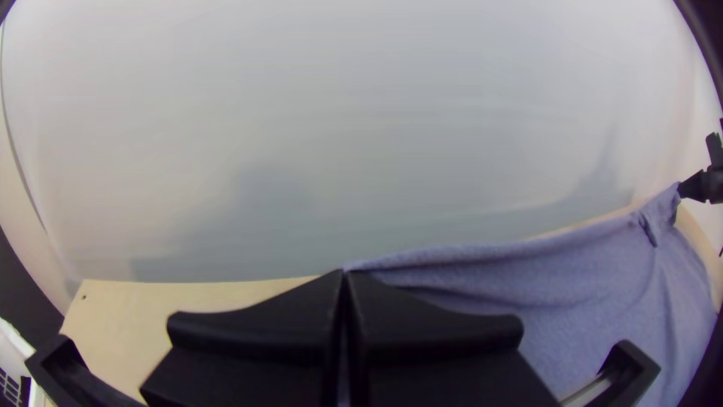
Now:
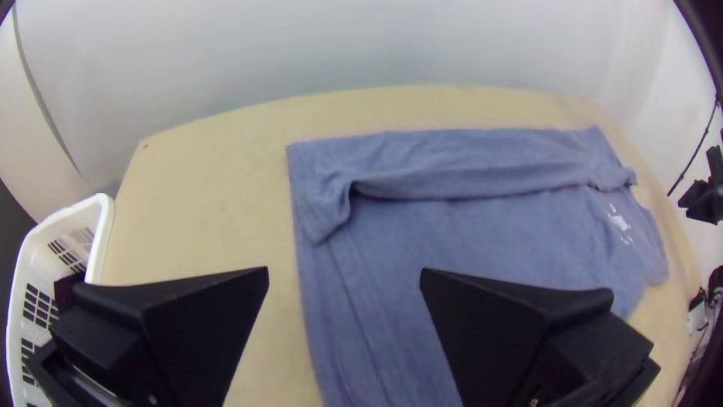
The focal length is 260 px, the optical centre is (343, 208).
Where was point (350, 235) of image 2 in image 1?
out of view
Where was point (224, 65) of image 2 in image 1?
[199, 176]
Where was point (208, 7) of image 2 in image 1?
[167, 73]
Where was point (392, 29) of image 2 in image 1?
[477, 120]
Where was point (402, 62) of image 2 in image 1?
[486, 175]
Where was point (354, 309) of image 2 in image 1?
out of view
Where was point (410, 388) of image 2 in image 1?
out of view
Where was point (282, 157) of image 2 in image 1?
out of view
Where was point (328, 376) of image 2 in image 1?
out of view
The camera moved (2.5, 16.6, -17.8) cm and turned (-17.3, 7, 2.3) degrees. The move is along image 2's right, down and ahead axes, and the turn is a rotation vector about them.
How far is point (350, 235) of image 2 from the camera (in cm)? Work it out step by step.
Same point in image 1: out of view, so can't triangulate
Depth ≈ 22.2 cm
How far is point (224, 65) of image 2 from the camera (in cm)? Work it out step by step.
Same point in image 1: (199, 176)
Lens distortion: too large to triangulate
Depth ≈ 40.2 cm
